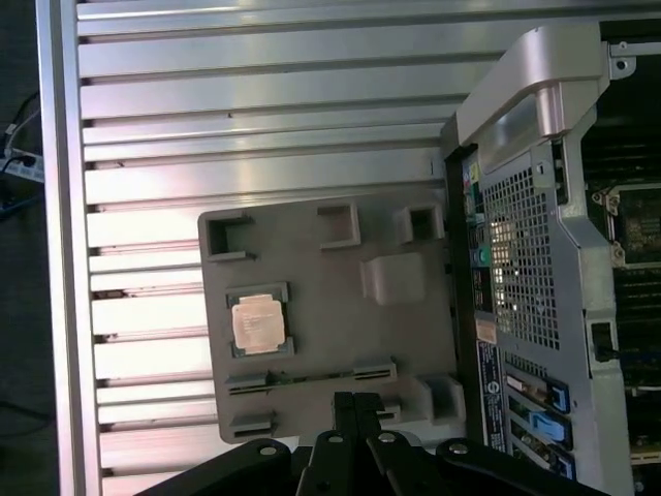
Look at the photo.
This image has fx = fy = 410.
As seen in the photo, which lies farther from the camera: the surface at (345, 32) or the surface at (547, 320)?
The surface at (345, 32).
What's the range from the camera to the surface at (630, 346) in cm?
About 36.0 centimetres.
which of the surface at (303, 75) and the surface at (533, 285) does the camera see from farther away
The surface at (303, 75).
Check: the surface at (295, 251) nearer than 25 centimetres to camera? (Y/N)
N.
